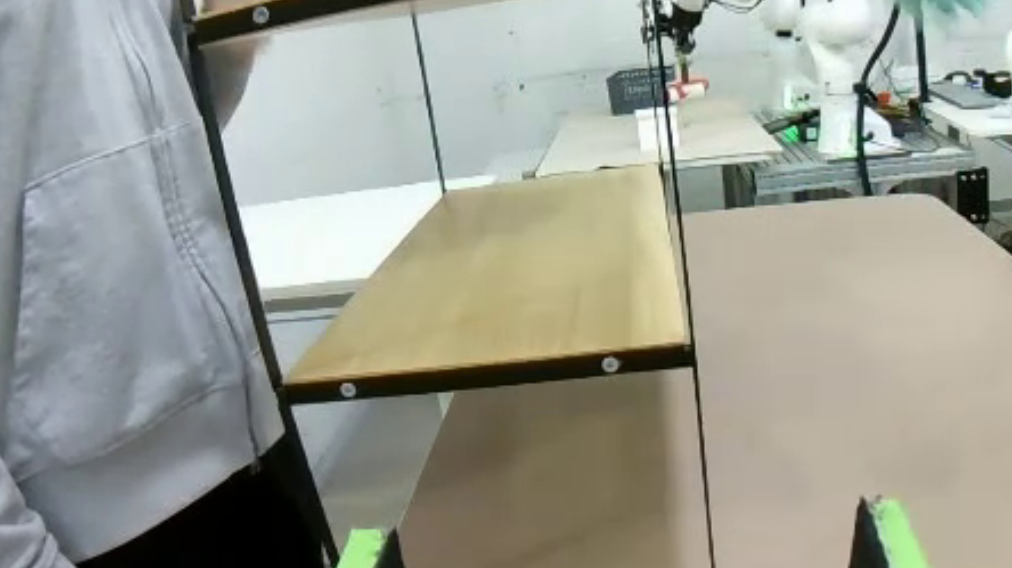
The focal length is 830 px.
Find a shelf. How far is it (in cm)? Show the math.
Position in the image: (520, 277)
Edges: (351, 298), (677, 259)
Span in pixels = sqrt((677 - 351)**2 + (298 - 259)**2) = 328 px
Real span ~ 19.5 cm
Depth = focal length * real span / span in pixels = 830 * 19.5 / 328 = 49.3 cm
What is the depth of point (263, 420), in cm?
63.2
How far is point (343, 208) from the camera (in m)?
1.519
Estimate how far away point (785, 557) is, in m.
0.453
